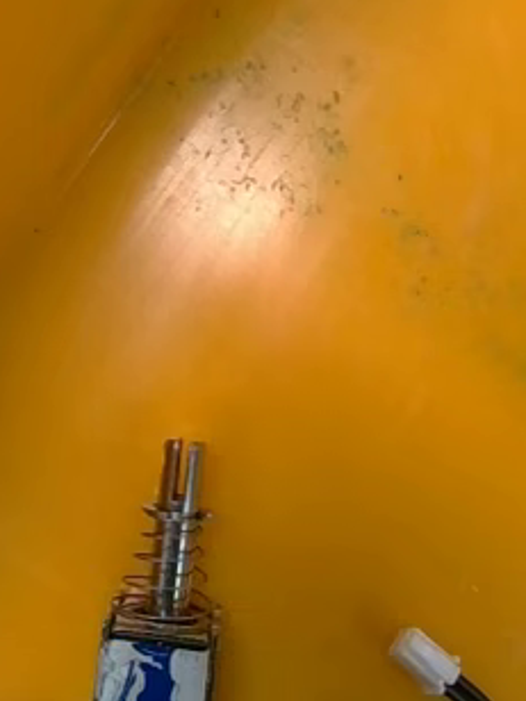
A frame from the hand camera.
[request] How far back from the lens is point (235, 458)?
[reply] About 5.0 in from the camera.
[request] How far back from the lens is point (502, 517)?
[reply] About 5.0 in from the camera.
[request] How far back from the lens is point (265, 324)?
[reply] About 5.0 in from the camera.
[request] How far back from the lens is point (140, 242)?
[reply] About 4.9 in from the camera.
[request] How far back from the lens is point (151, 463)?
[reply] About 5.0 in from the camera.
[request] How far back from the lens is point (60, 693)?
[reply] About 4.9 in from the camera.
